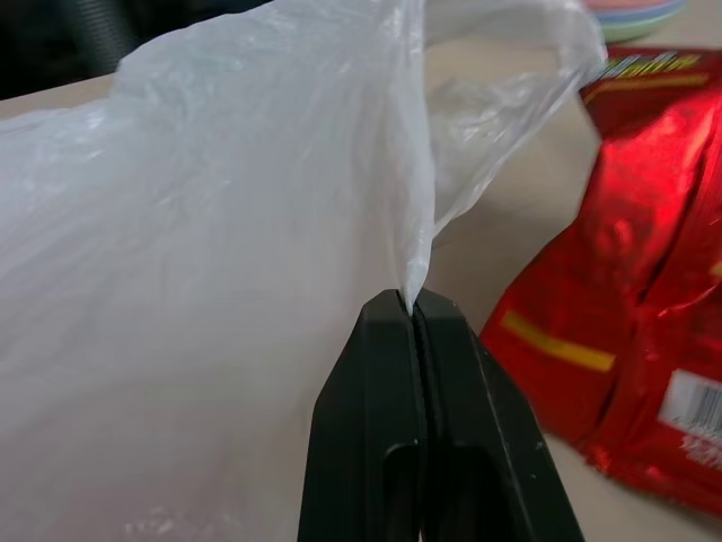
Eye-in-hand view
Measured from the camera, the closer of the surface at 339,365 and the surface at 710,488 is the surface at 339,365.
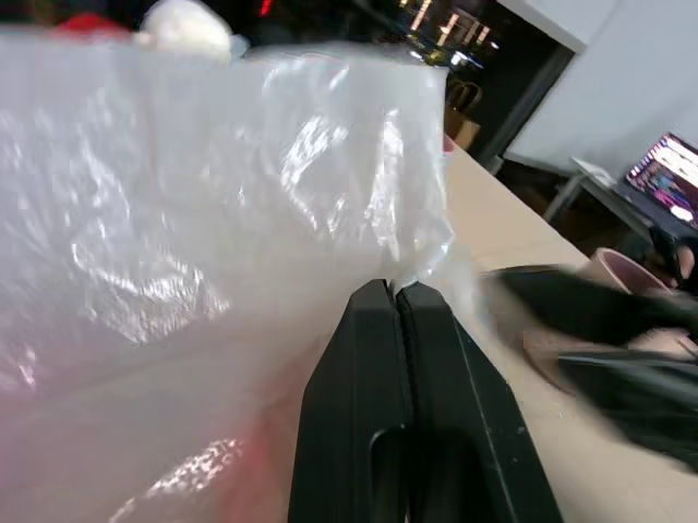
Measured from the camera, the closer of the surface at 343,327 and the surface at 317,119 is the surface at 343,327.
